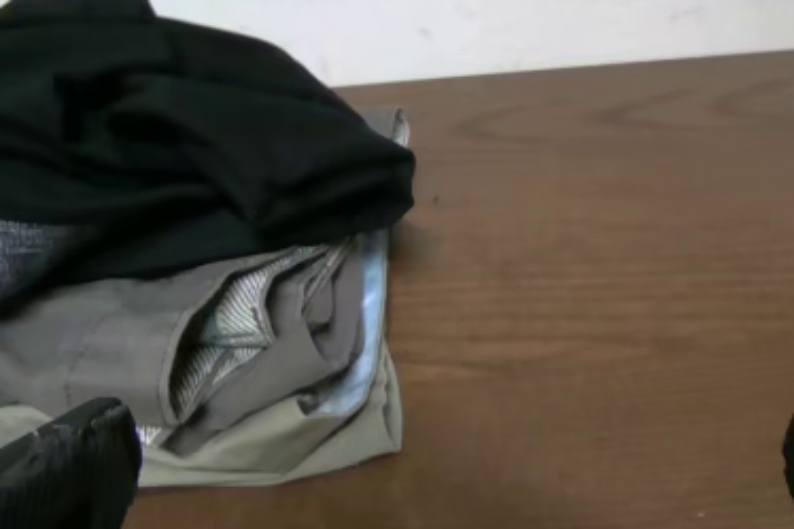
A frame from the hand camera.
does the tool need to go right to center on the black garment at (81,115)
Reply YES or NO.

NO

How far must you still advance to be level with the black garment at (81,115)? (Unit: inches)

7.0 inches along the approach axis.

